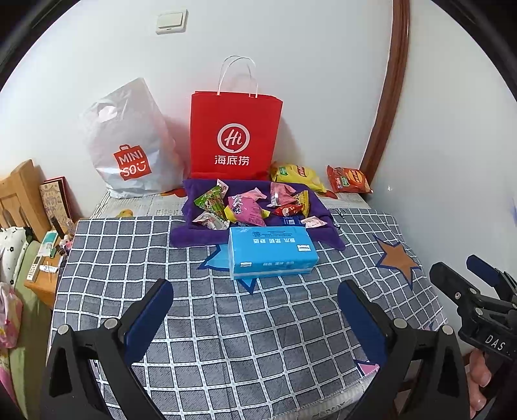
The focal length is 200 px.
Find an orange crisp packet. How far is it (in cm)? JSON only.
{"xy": [347, 179], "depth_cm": 68.1}
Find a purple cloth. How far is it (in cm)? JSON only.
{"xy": [194, 226], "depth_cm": 38.5}
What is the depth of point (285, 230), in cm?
38.2
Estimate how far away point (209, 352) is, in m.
0.236
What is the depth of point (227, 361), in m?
0.231
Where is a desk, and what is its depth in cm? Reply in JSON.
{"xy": [226, 323], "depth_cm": 28.1}
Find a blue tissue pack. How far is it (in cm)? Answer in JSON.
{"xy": [271, 252], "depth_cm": 33.9}
